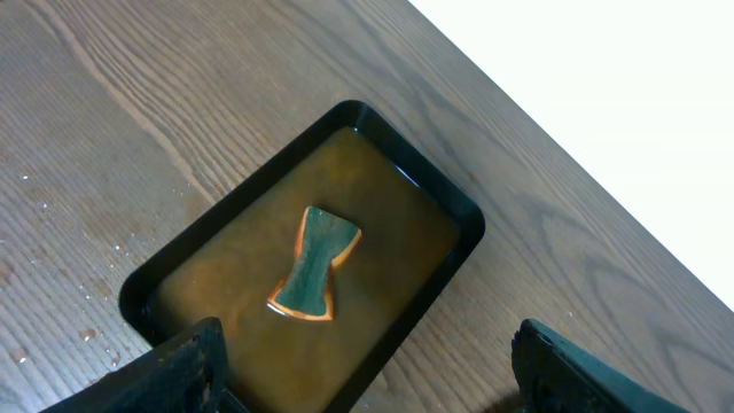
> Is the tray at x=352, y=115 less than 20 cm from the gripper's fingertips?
no
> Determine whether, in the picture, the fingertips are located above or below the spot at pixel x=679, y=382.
above
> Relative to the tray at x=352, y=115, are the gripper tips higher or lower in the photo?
lower
